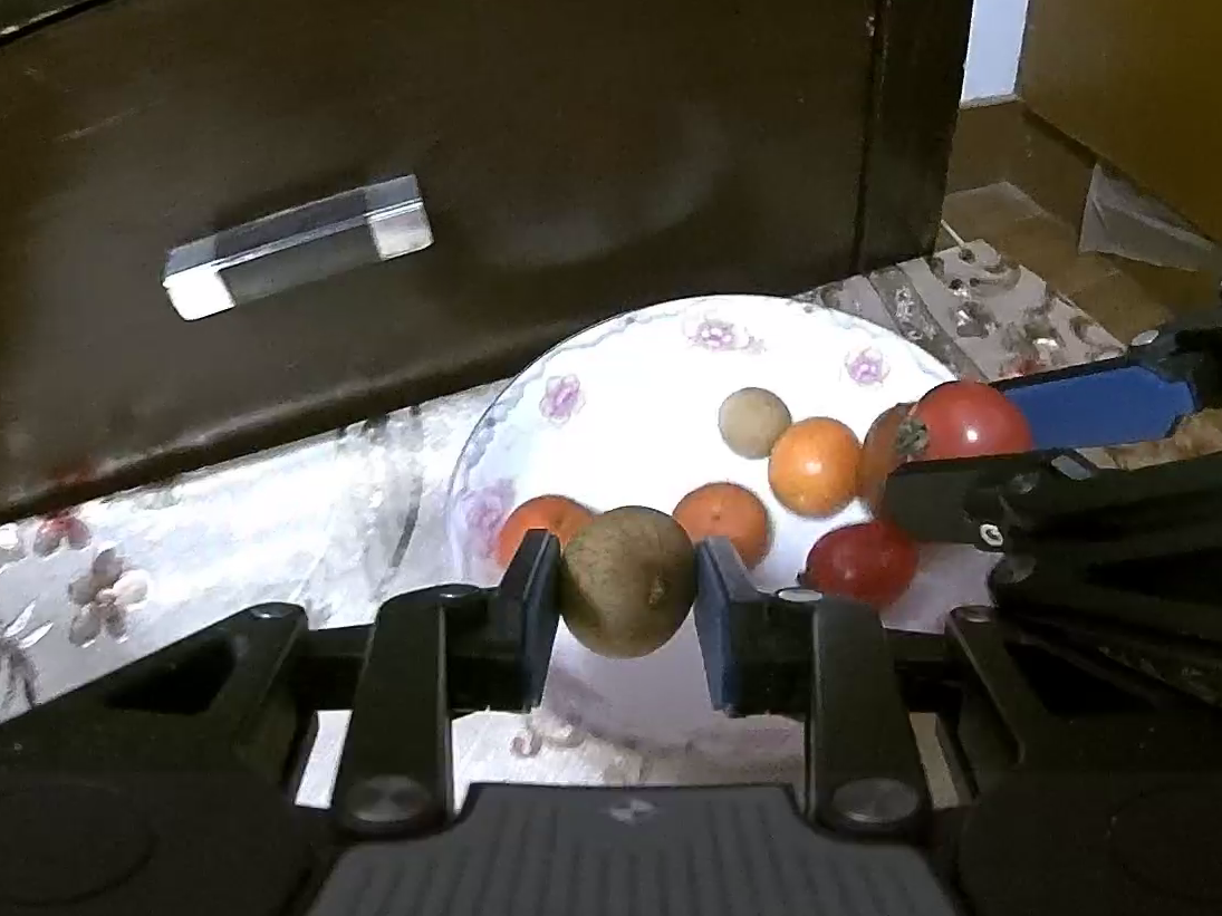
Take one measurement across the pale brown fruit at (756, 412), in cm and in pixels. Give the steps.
True span ≈ 2.4 cm
Opposite edges: (731, 448), (771, 392)
Apparent span = sqrt((771 - 731)^2 + (448 - 392)^2) = 69 px
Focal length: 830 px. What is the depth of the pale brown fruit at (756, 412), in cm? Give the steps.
Distance = focal length * true span / apparent span = 830 * 2.4 / 69 = 28.9 cm
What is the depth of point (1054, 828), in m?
0.051
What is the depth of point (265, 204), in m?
0.254
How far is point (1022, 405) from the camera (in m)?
0.170
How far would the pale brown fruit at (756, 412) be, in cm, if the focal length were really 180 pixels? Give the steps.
Distance = focal length * true span / apparent span = 180 * 2.4 / 69 = 6.3 cm
